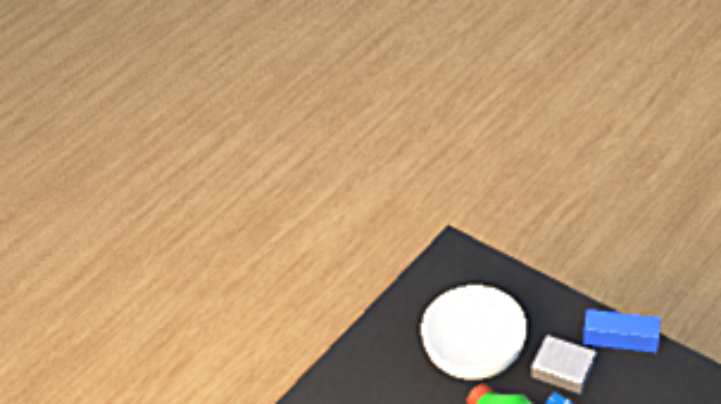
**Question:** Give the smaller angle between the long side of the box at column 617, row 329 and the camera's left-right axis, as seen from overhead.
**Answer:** 14°

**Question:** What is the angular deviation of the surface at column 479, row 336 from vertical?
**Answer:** 90°

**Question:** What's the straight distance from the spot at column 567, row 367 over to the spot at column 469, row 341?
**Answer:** 124 mm

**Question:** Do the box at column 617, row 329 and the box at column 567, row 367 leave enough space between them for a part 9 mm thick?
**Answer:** Yes

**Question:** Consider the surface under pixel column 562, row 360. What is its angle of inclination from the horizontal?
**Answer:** 1°

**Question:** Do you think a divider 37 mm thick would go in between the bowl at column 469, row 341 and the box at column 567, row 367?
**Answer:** No

